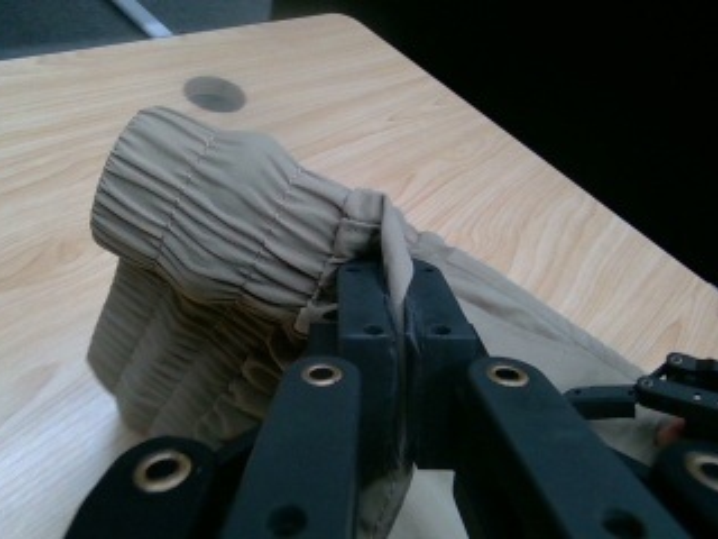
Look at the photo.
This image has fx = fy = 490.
### am i right that the gathered elastic waistband at [232, 218] is further from camera than the spot at [50, 212]
no

### is the camera less than 30 cm away from the spot at [79, 398]
yes

### Under 20 cm from the camera, the spot at [440, 124]?
no

### Compute the depth of the spot at [41, 432] in camera coordinates.
roughly 20.2 cm

### How far into the scene is the spot at [129, 364], counting from the camera?
roughly 16.8 cm

### How far apart are the spot at [304, 147] and the gathered elastic waistband at [232, 218] in real space, point to point?
roughly 28.8 cm

### Work out how far the spot at [304, 147] is from the camera's viewpoint.
roughly 38.6 cm

